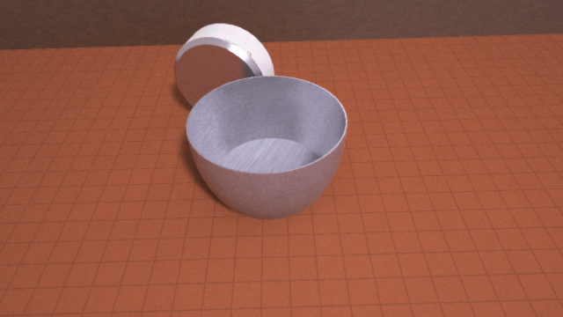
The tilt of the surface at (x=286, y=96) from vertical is 5 deg.
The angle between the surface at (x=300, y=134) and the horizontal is 68 deg.
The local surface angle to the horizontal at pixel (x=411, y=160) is 0 deg.
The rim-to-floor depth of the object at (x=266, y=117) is 0.055 m.
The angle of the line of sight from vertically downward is 48 deg.
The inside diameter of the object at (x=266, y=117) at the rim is 0.111 m.
